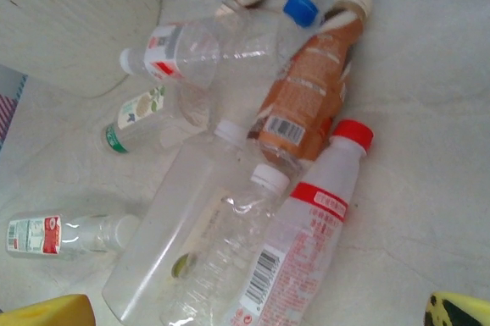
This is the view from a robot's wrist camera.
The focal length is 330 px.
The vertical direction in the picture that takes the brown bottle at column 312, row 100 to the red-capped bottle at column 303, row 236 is down.
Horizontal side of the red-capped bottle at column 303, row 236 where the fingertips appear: left
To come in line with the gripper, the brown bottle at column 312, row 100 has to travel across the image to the left.
